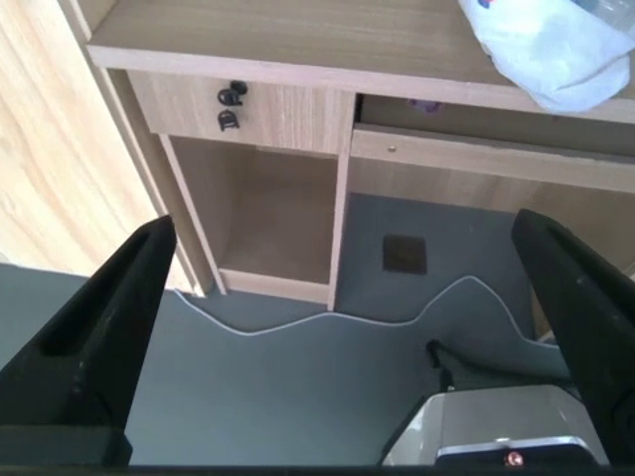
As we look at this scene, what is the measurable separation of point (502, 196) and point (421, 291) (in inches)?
13.68

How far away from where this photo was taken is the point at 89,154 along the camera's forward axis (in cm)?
64.9

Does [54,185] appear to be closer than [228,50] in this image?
No

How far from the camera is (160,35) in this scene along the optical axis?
502 millimetres

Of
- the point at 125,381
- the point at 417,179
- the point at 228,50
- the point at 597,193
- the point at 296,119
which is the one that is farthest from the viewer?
the point at 417,179

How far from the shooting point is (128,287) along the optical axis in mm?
97

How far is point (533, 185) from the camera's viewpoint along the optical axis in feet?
3.756

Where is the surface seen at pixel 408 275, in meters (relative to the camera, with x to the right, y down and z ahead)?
(0.228, 0.098, 1.127)

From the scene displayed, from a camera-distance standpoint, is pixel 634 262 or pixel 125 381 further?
pixel 634 262

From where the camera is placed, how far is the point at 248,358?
0.997m

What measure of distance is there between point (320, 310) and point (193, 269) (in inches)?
12.81

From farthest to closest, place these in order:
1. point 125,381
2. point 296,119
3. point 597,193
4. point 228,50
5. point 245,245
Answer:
1. point 245,245
2. point 597,193
3. point 296,119
4. point 228,50
5. point 125,381

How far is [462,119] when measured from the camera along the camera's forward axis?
1.928 ft

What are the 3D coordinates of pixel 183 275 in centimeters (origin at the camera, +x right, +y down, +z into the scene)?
(-29.9, 8.4, 94.8)

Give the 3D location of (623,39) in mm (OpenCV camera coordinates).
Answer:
(309, -201, 456)

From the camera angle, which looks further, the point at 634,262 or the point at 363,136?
the point at 634,262

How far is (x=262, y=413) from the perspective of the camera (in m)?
0.932

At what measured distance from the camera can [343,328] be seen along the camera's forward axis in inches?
41.11

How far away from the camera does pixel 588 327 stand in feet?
0.322

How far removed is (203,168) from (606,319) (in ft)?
2.521

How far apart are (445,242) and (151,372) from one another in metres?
0.807

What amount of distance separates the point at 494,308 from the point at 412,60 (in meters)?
0.773

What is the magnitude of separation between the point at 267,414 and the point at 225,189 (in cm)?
49.4
